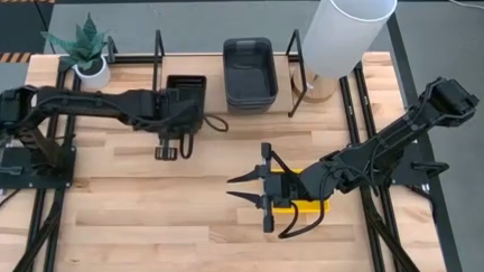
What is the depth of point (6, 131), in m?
0.69
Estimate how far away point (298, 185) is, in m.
0.71
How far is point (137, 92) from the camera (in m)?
0.73
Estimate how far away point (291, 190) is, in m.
0.71
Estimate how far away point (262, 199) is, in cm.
73.4
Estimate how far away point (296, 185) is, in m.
0.71
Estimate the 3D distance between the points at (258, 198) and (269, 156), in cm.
8.9
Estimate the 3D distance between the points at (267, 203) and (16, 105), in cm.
52.7
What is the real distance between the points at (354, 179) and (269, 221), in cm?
18.5
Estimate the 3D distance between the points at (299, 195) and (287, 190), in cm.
3.7
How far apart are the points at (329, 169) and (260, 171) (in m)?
0.15
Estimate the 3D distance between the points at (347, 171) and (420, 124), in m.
0.16
